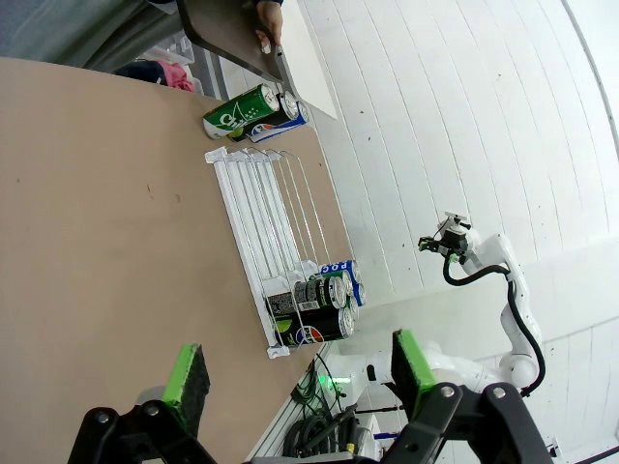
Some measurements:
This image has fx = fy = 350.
Q: Camera-to-point at (441, 69) range?
A: 145 cm or so.
Q: Need the camera-distance difference: the point at (432, 148) minus the point at (183, 170).
A: 106 cm.
Q: the depth at the point at (502, 211)?
A: I'd say 150 cm.
Q: If you measured straight from the point at (432, 148) to the point at (547, 218) with a ruler, what would you get?
A: I'd say 67 cm.
Q: Compute the depth of the point at (450, 150) in camera coordinates.
A: Somewhere near 153 cm.
Q: Quick one: depth of the point at (442, 50)?
A: Close to 142 cm.
